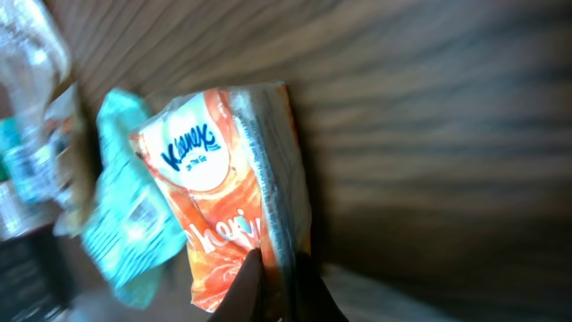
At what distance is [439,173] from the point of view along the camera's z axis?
0.066 metres

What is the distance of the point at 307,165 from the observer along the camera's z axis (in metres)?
0.090

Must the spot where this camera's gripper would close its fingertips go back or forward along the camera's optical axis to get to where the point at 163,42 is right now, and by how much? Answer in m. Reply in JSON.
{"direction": "forward", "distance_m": 0.023}

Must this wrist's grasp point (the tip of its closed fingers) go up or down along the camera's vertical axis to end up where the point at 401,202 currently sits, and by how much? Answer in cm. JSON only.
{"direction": "up", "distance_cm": 2.4}

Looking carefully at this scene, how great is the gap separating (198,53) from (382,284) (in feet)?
0.326

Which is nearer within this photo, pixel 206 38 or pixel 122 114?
pixel 206 38

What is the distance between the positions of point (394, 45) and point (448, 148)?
1.00 inches

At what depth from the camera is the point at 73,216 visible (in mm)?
195

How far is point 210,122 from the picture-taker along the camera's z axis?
0.268 feet

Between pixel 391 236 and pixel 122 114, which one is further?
pixel 122 114

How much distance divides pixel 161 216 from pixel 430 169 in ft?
0.370

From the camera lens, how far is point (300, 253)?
87 mm

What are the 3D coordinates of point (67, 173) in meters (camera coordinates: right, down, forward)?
(-0.140, 0.009, 0.186)

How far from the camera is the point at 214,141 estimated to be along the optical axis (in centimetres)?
8.3

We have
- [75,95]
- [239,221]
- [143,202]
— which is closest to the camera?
[239,221]

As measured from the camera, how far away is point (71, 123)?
0.619ft

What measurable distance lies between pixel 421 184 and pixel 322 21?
0.154 feet

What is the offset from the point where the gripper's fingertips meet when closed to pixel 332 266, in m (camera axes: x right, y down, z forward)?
(0.017, 0.001, 0.002)

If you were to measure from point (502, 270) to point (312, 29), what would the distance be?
72 millimetres

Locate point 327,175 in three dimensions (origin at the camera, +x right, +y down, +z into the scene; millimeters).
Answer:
(13, 5, 86)

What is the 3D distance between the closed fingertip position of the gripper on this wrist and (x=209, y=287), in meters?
0.029

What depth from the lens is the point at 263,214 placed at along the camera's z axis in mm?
76

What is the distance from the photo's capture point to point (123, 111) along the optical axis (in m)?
0.143

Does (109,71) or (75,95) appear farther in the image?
(75,95)

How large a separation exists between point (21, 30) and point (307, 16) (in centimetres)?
23.1

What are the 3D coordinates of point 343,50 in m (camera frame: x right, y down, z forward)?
(0.015, -0.027, 0.071)

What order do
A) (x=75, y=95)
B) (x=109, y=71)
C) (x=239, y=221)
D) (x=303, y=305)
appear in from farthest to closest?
(x=75, y=95), (x=109, y=71), (x=239, y=221), (x=303, y=305)
